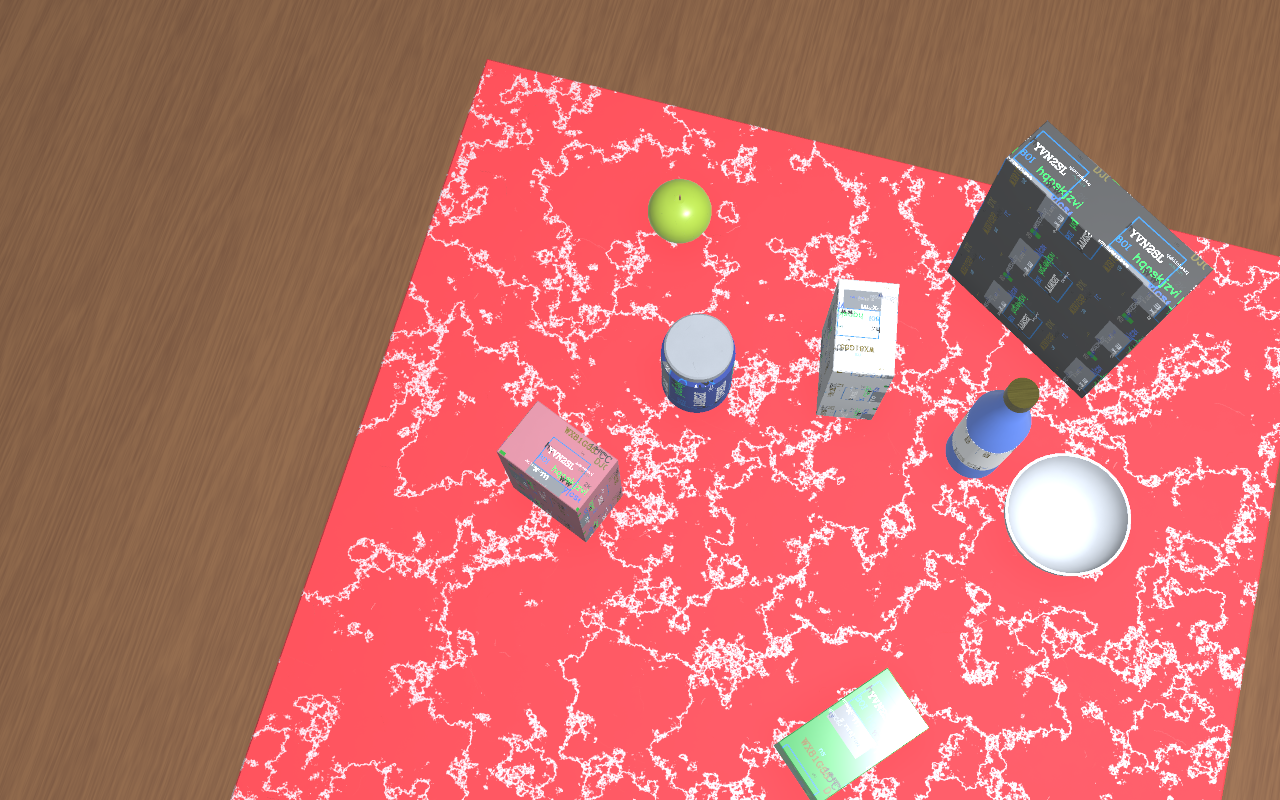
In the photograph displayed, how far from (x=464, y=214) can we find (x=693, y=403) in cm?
35.4

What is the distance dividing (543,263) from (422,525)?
0.326m

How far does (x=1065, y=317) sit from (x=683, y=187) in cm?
43.0

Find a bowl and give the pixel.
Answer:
[1067,515]

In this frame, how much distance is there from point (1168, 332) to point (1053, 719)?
0.449 m

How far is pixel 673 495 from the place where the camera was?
1569mm

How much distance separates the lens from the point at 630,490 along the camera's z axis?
1.571 meters

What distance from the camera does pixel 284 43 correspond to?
9.094ft

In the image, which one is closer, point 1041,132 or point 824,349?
point 1041,132

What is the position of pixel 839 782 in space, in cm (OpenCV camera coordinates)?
(19.5, 37.4, 142.0)

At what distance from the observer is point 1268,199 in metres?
2.650

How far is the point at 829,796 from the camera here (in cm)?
141.6

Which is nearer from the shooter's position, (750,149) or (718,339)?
(718,339)

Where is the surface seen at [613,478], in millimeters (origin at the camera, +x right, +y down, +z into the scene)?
(-27, 79, 1453)

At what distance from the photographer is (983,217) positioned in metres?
1.469

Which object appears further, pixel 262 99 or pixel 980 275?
pixel 262 99

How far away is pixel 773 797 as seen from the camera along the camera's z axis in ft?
4.861

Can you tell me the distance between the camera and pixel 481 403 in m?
1.601
